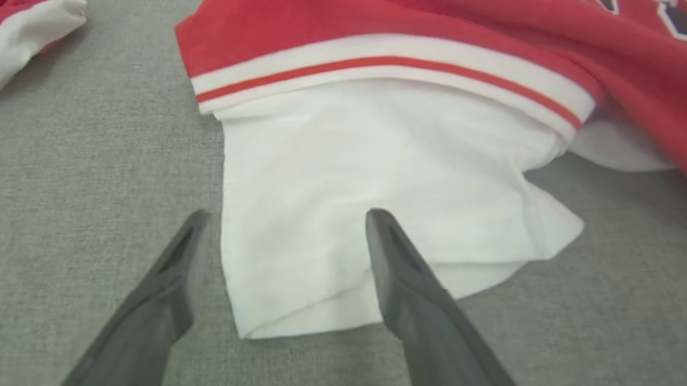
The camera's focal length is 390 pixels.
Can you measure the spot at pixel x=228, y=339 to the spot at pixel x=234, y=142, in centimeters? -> Looks like 8.4 centimeters.
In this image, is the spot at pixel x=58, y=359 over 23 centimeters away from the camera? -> No
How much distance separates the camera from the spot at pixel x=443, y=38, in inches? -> It's roughly 6.1 inches from the lens.
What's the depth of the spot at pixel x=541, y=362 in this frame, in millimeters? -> That's 128 millimeters.
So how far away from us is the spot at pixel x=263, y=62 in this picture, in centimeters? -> The depth is 15.9 centimeters.
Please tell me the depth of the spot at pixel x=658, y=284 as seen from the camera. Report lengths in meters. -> The camera is 0.154 meters from the spot at pixel x=658, y=284.
